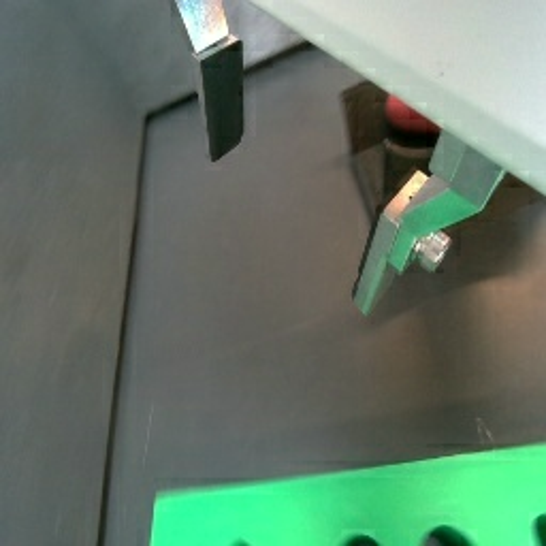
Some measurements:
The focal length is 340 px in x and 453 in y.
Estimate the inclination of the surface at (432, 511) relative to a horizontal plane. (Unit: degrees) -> approx. 1°
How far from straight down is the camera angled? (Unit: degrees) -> approx. 37°
